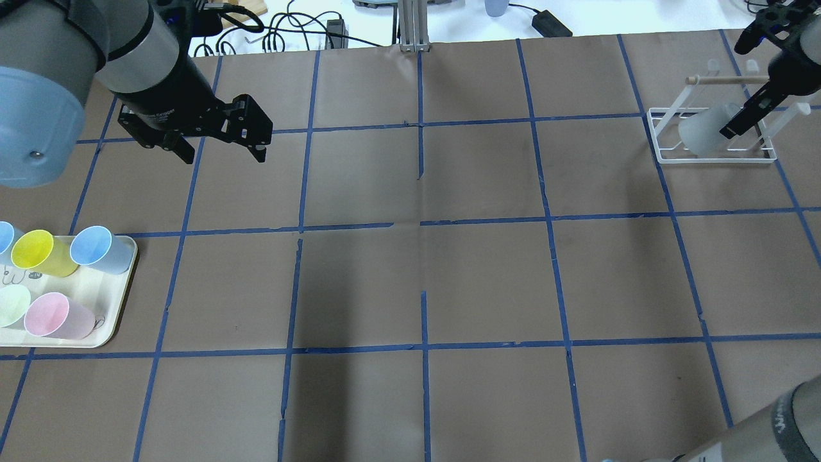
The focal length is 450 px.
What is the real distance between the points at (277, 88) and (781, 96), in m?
0.95
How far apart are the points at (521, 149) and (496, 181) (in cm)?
9.6
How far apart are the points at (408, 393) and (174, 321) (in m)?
0.46
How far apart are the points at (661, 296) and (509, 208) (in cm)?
31.2
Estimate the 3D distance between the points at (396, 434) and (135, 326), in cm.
52.2
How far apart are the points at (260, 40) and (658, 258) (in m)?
1.08
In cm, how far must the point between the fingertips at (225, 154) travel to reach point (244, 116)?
12.0
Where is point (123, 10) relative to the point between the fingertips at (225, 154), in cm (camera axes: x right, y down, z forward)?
2.0, -6.8, -22.8
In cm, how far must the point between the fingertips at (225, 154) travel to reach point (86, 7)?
27.8
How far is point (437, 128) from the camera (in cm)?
97.8
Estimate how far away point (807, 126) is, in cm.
92.0
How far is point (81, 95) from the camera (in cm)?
28.4
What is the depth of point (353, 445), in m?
0.72
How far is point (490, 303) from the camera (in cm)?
80.8
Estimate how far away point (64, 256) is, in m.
0.84
